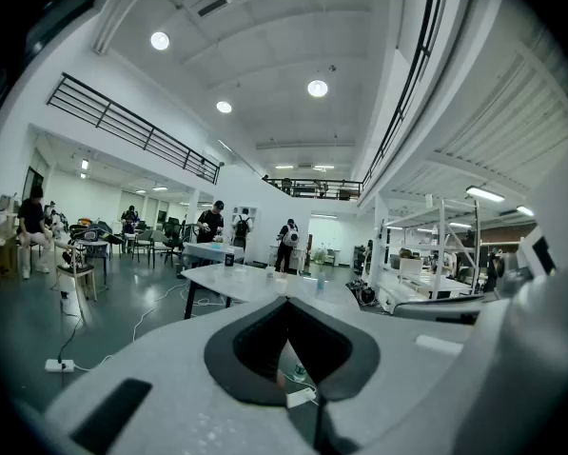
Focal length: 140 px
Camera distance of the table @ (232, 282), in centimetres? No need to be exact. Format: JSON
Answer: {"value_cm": 90}
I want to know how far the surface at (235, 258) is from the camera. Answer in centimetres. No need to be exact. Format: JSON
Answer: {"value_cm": 227}
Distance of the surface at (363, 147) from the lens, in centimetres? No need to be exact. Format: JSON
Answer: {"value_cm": 522}
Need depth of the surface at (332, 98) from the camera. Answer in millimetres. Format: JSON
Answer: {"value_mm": 4036}
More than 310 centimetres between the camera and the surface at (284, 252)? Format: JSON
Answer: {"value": true}
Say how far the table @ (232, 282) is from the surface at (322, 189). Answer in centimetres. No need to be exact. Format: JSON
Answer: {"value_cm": 606}
